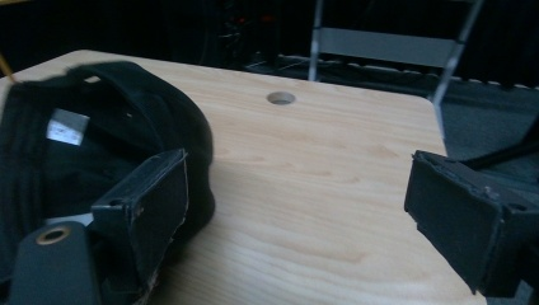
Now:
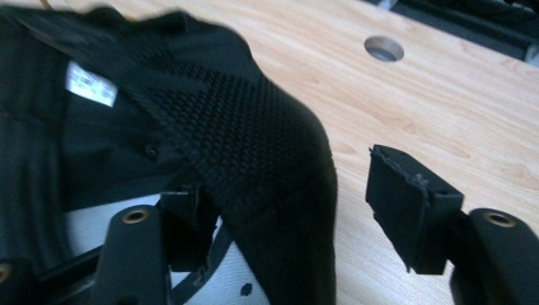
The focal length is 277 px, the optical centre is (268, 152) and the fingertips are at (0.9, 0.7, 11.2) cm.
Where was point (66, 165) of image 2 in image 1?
[46, 186]
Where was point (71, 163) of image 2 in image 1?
[50, 184]
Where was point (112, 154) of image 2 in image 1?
[79, 176]
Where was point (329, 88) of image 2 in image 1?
[242, 126]
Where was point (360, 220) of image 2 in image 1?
[271, 198]
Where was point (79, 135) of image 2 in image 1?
[56, 166]
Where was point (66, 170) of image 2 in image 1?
[46, 190]
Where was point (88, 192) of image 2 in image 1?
[60, 206]
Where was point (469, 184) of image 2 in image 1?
[346, 162]
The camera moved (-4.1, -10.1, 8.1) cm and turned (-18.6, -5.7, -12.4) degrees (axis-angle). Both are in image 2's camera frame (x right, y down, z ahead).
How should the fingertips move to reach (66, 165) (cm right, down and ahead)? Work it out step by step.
In image 1: (46, 186)
Lens distortion: small
Without the rotation = (46, 186) rotated by (18.6, 5.7, 12.4) degrees = (88, 52)
Parallax in y = 52 − 165 = -113 px
Pixels from centre = 52 − 152 = -100 px
Depth = (focal length × move down − pixels from centre × move ahead) ÷ parallax = (277 × (-10.1) − (-100) × 8.1) ÷ (-113) = (-2797.7 − (-810)) ÷ (-113) = -1987.7 ÷ (-113) = 17.6 cm
Right of the camera ≈ -13.0 cm
Down from the camera ≈ 0.9 cm
From the fingertips = (right, down, depth) − fingertips = (-13.0, 0.9, 17.6) − (0.9, 0.7, 11.2) = (-13.9, 0.2, 6.4) cm
If I closed now, would that point be between the fingertips? no
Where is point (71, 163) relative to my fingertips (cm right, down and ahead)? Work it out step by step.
In image 1: (50, 184)
Lens distortion: small
Without the rotation = (50, 184) rotated by (18.6, 5.7, 12.4) degrees = (92, 51)
Parallax in y = 51 − 163 = -112 px
Pixels from centre = 51 − 152 = -101 px
Depth = (focal length × move down − pixels from centre × move ahead) ÷ parallax = (277 × (-10.1) − (-101) × 8.1) ÷ (-112) = (-2797.7 − (-818.1)) ÷ (-112) = -1979.6 ÷ (-112) = 17.7 cm
Right of the camera = (x − centre x) × depth ÷ focal length = (71 − 268) × 17.7 ÷ 277 = -12.6 cm
Down from the camera = (y − centre y) × depth ÷ focal length = (163 − 152) × 17.7 ÷ 277 = 0.7 cm
From the fingertips = (right, down, depth) − fingertips = (-12.6, 0.7, 17.7) − (0.9, 0.7, 11.2) = (-13.5, 0.0, 6.5) cm
If I closed now, would that point be between the fingertips? no
